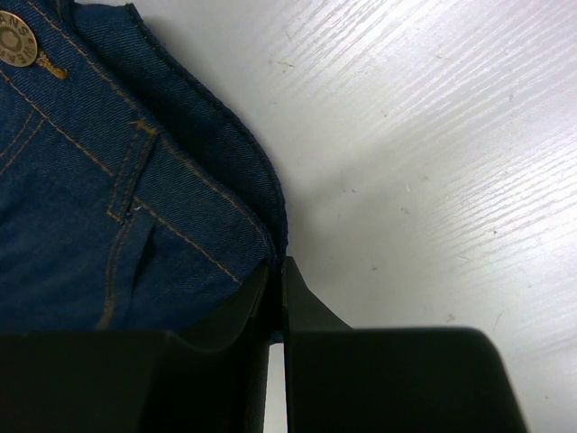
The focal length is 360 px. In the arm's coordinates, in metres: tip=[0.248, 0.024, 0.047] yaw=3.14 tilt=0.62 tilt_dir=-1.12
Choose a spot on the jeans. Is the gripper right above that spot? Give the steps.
Jeans: pixel (109, 180)
Spot straight below the gripper: (299, 238)
Gap right in the image ≈ -0.091 m
Gap up in the image ≈ 0.030 m
Image right, in the arm's axes = (cos(yaw), sin(yaw)) = (cos(3.14), sin(3.14)) = (-1.000, 0.002)
Image up, in the arm's axes = (-sin(yaw), cos(yaw)) = (-0.002, -1.000)
Move = gap right * image right + gap up * image up = -0.091 * (-1.000, 0.002) + 0.030 * (-0.002, -1.000) = (0.091, -0.030) m
Goal = tip + move = (0.248, 0.024) + (0.091, -0.030) = (0.339, -0.006) m
Length of the move = sqrt(0.091^2 + (-0.030)^2) = 0.096 m
Lined up (within 0.02 m)? 0.096 >= 0.02, so no
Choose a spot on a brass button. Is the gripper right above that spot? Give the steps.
Brass button: pixel (16, 43)
Spot straight below the gripper: (299, 238)
Gap right in the image ≈ -0.120 m
Gap up in the image ≈ 0.093 m
Image right, in the arm's axes = (cos(yaw), sin(yaw)) = (cos(3.14), sin(3.14)) = (-1.000, 0.002)
Image up, in the arm's axes = (-sin(yaw), cos(yaw)) = (-0.002, -1.000)
Move = gap right * image right + gap up * image up = -0.120 * (-1.000, 0.002) + 0.093 * (-0.002, -1.000) = (0.120, -0.093) m
Goal = tip + move = (0.248, 0.024) + (0.120, -0.093) = (0.368, -0.069) m
Length of the move = sqrt(0.120^2 + (-0.093)^2) = 0.152 m
Lined up (within 0.02 m)? 0.152 >= 0.02, so no
